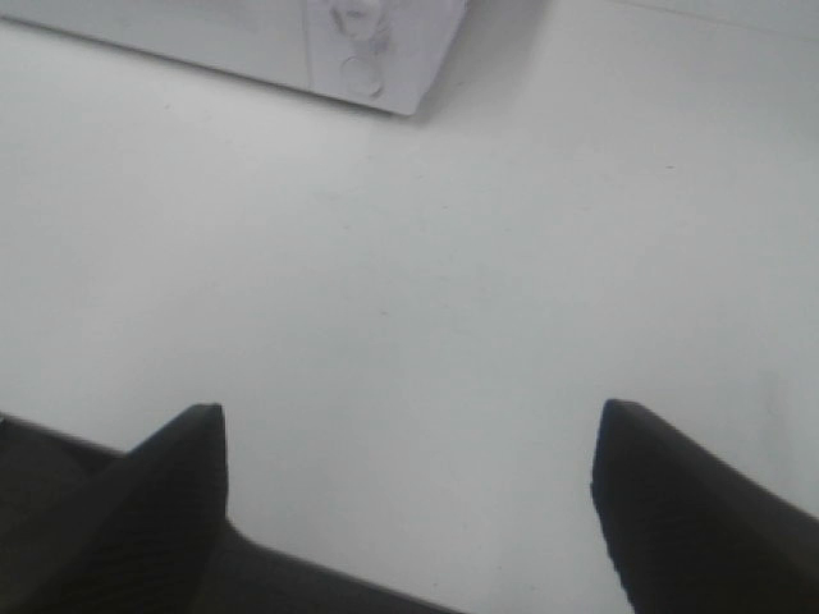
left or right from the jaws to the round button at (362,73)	left
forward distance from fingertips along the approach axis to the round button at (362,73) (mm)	441
